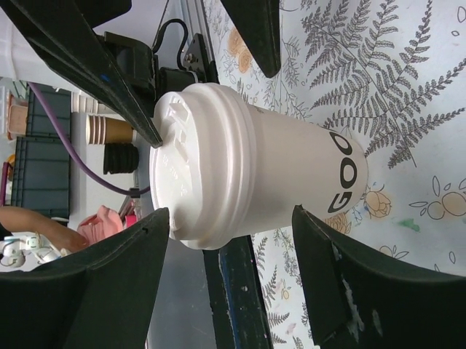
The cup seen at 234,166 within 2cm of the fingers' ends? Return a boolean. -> False
